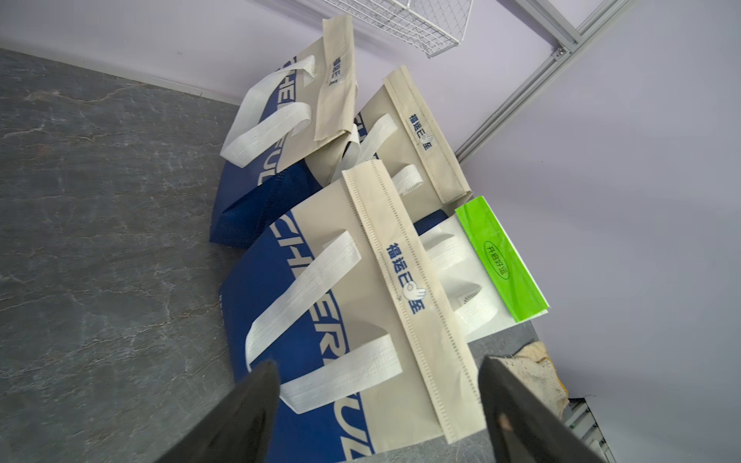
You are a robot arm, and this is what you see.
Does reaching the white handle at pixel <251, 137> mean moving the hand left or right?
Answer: Pretty sure it's left.
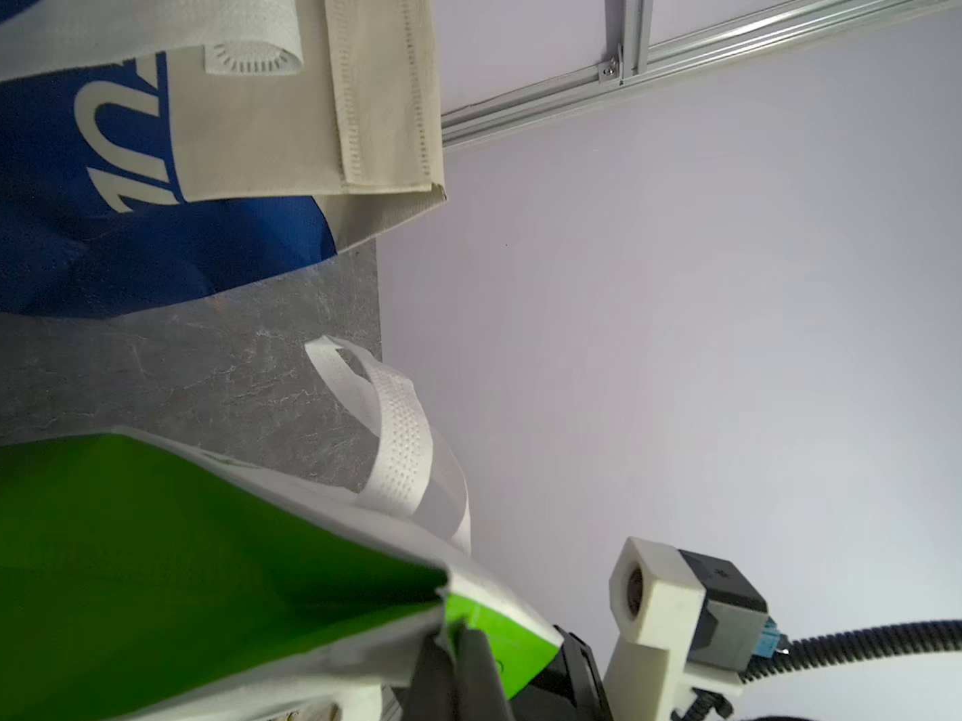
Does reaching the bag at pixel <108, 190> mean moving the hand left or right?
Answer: Pretty sure it's left.
